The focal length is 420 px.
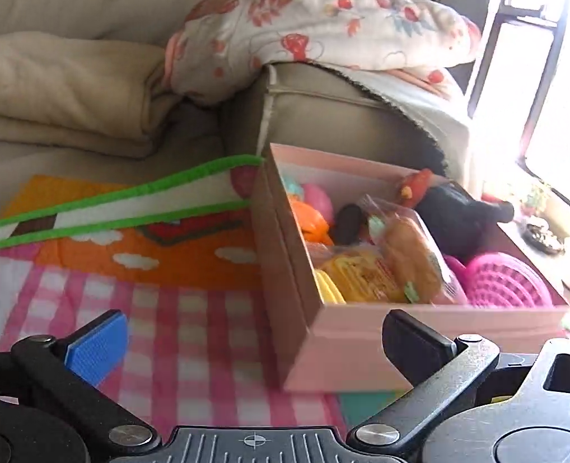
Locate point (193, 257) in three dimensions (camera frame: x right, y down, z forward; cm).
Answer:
(-6.8, 2.0, 30.9)

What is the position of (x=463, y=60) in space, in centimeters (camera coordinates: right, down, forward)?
(23.8, -21.9, 48.0)

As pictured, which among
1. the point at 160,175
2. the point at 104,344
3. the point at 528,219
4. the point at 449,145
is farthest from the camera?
the point at 528,219

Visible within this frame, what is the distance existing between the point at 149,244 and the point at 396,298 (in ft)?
0.600

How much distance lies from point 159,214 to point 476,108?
330.4 cm

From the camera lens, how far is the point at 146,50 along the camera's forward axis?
715 millimetres

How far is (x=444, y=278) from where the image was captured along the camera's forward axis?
9.19 inches

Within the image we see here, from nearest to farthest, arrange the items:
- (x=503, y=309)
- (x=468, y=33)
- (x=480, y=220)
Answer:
(x=503, y=309) → (x=480, y=220) → (x=468, y=33)

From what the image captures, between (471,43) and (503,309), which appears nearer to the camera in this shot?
(503,309)

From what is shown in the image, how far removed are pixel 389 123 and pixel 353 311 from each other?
254mm

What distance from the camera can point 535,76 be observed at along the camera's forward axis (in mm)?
2364

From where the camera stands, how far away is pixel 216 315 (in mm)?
265

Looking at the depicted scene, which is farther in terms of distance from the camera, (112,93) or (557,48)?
(557,48)

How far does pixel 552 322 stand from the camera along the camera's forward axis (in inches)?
9.46

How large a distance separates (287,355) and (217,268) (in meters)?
0.108

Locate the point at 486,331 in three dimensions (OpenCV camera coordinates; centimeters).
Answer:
(12.1, 6.0, 22.5)

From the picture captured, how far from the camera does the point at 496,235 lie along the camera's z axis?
32.8 cm

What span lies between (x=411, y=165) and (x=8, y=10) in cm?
94.5

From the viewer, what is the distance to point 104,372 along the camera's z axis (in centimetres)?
11.4

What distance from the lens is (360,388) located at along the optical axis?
9.15 inches

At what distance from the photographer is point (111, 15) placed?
0.791 meters

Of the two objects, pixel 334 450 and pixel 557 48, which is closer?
pixel 334 450

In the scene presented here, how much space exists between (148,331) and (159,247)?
3.37 inches
